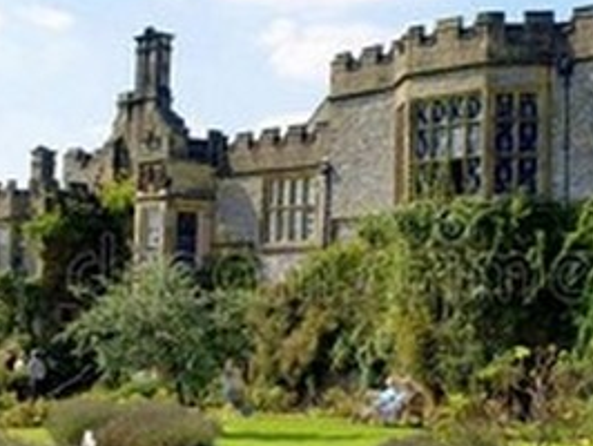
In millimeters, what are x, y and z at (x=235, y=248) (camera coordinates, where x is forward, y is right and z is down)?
(39849, -1714, 721)

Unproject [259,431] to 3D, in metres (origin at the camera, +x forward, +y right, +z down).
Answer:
(25.95, -0.67, 3.82)

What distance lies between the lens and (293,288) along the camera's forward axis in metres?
34.3

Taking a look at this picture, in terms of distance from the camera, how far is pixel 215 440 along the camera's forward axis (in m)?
20.6

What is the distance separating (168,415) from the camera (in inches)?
762

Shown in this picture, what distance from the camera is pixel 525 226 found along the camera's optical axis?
28856 millimetres

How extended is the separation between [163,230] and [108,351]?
12246 mm

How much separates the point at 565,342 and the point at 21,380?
45.0 ft

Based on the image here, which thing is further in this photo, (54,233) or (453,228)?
(54,233)

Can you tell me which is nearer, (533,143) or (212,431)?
(212,431)

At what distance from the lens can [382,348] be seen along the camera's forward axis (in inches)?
1221

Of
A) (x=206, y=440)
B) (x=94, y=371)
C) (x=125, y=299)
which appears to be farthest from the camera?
(x=94, y=371)

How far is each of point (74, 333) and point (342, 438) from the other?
7847mm

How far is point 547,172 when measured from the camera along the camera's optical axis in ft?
96.5

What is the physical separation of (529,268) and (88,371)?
1711 cm

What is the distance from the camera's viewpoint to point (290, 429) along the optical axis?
88.2 feet

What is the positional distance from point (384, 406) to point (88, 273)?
19.8 m

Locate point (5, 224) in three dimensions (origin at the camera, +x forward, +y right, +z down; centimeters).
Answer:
(4904, -997, 4)

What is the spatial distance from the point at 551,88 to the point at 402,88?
3.98 metres

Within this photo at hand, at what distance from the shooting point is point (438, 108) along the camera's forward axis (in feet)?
103

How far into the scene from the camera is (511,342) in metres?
28.6

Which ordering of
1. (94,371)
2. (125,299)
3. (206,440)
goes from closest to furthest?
(206,440), (125,299), (94,371)

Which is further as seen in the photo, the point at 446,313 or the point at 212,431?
the point at 446,313
